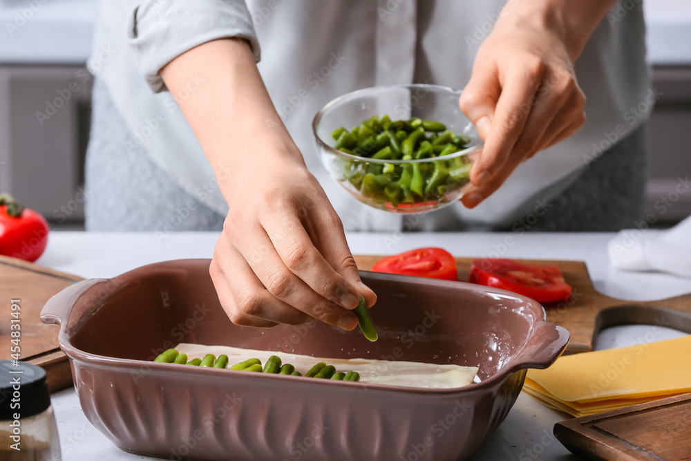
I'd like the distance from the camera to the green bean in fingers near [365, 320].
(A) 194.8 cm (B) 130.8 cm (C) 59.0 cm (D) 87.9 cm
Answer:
C
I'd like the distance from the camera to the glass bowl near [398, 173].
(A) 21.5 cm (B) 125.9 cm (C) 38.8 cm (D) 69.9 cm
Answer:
D
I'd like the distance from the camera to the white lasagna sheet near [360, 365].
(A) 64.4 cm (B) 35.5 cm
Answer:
A
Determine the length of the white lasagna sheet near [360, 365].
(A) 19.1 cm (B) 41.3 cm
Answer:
A
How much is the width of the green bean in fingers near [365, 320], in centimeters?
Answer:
0.9 cm
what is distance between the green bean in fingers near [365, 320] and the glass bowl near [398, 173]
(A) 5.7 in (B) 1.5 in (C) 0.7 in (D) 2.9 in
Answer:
A
